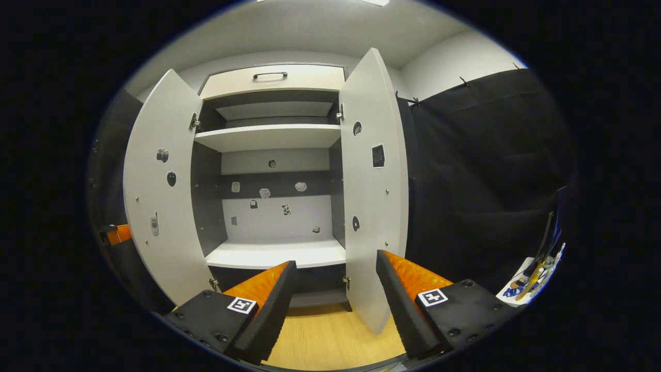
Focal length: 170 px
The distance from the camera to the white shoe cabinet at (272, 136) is 12.6 in.
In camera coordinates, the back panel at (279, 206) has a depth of 18.4 in.
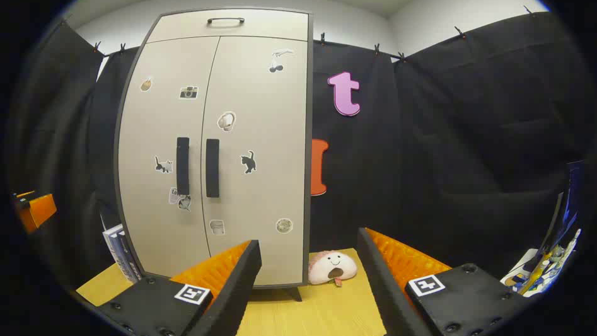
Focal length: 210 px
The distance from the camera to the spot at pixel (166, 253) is 18.2 in.
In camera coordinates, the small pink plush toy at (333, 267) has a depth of 29.9 in.
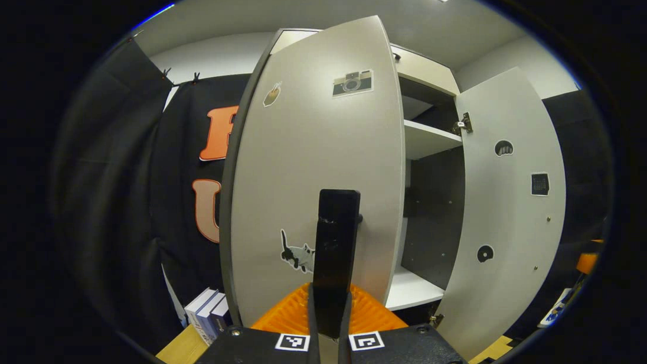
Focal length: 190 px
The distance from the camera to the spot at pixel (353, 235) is 3.7 in.
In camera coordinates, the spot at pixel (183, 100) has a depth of 15.0 in.
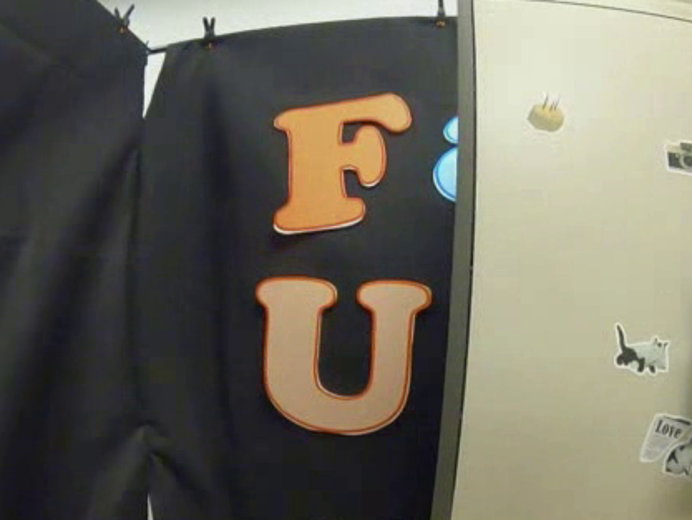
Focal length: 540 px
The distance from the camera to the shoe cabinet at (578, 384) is 17.3 in.
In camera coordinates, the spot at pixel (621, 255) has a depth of 17.9 in.
